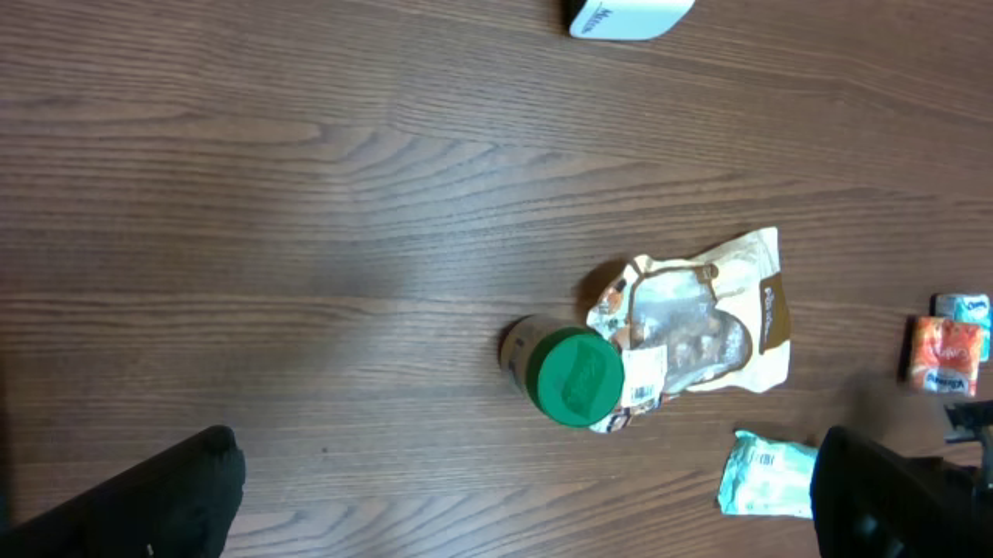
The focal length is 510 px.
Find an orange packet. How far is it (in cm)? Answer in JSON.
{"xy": [947, 349], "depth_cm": 52.9}
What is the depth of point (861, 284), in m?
0.523
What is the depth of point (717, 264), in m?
0.443
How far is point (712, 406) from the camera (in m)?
0.478
